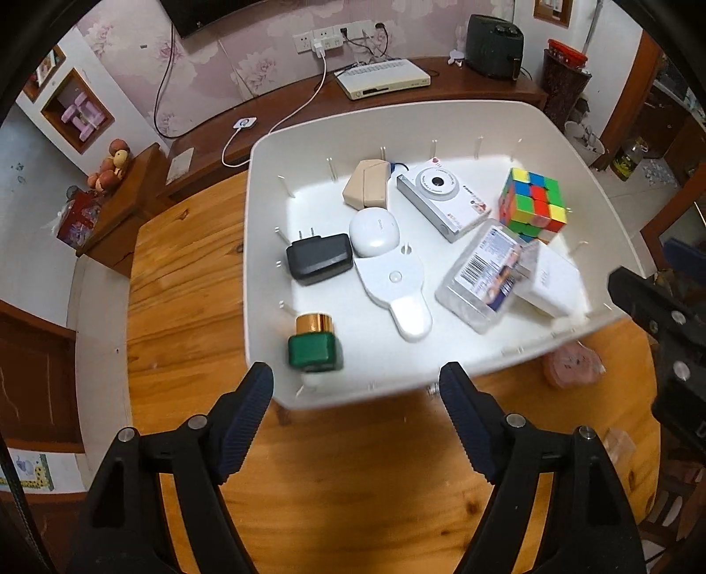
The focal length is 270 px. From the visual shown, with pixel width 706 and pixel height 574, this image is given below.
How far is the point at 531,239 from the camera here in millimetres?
219

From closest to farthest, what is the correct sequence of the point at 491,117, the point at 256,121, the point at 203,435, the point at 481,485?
the point at 203,435 < the point at 481,485 < the point at 491,117 < the point at 256,121

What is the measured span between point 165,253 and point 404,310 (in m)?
0.32

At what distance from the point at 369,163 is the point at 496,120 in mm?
155

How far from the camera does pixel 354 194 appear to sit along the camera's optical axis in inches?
9.94

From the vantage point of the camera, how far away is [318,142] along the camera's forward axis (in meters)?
0.24

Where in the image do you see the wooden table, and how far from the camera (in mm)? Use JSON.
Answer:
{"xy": [185, 282], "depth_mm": 279}

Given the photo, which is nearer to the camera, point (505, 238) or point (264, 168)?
point (505, 238)

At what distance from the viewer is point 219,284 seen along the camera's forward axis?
10.65 inches

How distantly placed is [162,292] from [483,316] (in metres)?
0.35

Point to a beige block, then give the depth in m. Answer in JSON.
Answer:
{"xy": [367, 189], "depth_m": 0.251}

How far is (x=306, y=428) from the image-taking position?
21.1cm

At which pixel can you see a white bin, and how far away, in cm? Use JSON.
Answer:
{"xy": [265, 185], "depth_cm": 22.6}

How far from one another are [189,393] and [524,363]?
328 millimetres

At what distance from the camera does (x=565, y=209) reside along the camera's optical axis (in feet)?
0.68

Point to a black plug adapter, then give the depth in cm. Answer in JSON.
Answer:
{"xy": [319, 260], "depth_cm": 23.3}

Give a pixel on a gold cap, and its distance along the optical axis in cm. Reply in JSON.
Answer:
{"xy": [314, 324], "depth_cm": 20.5}

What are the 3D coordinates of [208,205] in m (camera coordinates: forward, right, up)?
(0.315, -0.195, 0.121)

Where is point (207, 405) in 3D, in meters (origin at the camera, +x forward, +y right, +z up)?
(0.229, -0.147, -0.111)

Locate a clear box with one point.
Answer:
(486, 275)

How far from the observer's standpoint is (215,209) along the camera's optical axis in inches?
12.19

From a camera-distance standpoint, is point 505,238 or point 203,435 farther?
point 505,238

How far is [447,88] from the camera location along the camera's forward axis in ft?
2.47
